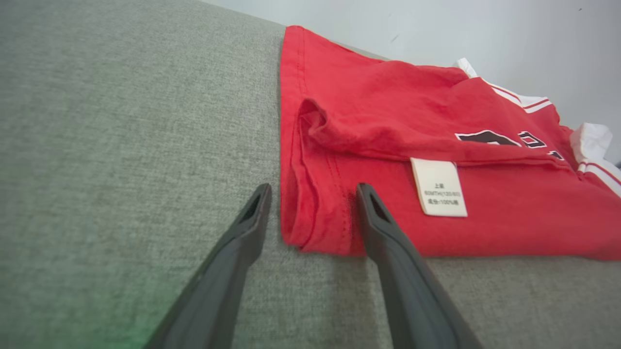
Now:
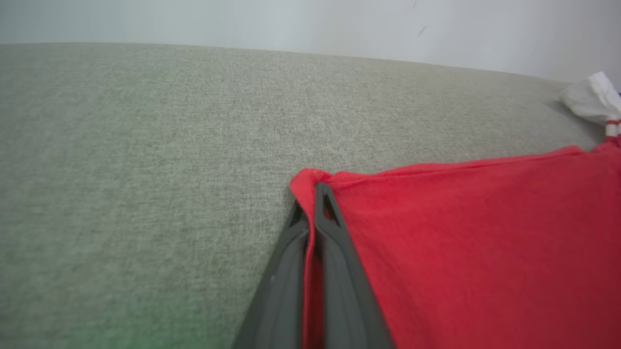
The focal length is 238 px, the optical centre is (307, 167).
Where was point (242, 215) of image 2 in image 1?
[208, 69]
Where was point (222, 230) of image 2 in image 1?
[194, 71]
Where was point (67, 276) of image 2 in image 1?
[98, 65]
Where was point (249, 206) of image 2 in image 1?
[214, 67]
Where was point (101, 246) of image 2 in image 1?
[120, 60]
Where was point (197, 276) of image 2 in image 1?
[175, 82]
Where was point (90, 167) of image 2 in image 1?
[116, 30]
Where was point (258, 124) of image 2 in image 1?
[232, 40]
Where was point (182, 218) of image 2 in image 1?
[171, 61]
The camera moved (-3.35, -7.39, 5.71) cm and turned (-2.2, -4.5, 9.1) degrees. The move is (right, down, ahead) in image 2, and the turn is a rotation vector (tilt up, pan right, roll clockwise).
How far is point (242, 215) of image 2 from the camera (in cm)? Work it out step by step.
Match in image 1: (208, 69)
Lens distortion: small
Corrected for the turn = (208, 69) rotated by (2.2, 4.5, -9.1) degrees = (213, 77)
Shift in y = 77 - 215 = -138 px
Pixels from centre = 77 - 167 = -90 px
Depth = (focal length * move down - pixels from centre * move ahead) / shift = (238 * (-7.39) - (-90) * 5.71) / (-138) = (-1758.82 - (-513.9)) / (-138) = -1244.92 / (-138) = 9.0 cm
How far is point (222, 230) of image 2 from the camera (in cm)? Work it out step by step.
Match in image 1: (194, 71)
Lens distortion: small
Corrected for the turn = (194, 71) rotated by (2.2, 4.5, -9.1) degrees = (201, 81)
Shift in y = 81 - 230 = -149 px
Pixels from centre = 81 - 167 = -86 px
Depth = (focal length * move down - pixels from centre * move ahead) / shift = (238 * (-7.39) - (-86) * 5.71) / (-149) = (-1758.82 - (-491.06)) / (-149) = -1267.76 / (-149) = 8.5 cm
